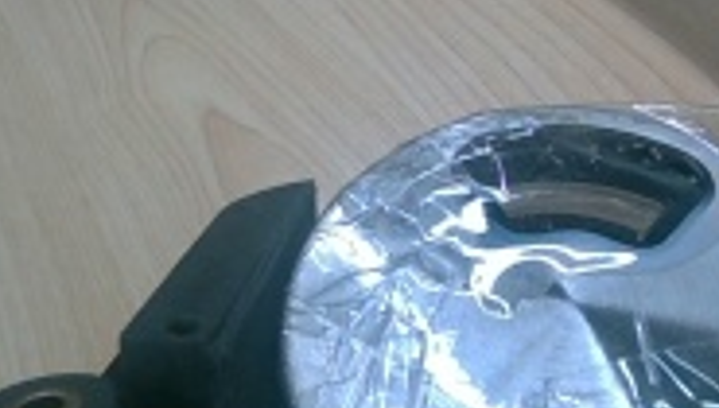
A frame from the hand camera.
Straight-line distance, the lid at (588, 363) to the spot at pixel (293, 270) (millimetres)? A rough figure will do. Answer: Looks like 31 mm.
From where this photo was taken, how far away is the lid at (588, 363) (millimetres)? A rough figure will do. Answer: Depth: 75 mm.
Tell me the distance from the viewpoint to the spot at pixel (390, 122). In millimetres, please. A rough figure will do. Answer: 291 mm, roughly.
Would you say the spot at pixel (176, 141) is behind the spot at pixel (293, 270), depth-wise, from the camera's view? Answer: Yes.
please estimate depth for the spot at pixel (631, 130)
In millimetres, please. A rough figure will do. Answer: Looks like 93 mm.
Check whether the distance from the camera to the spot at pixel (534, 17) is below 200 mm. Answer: No.
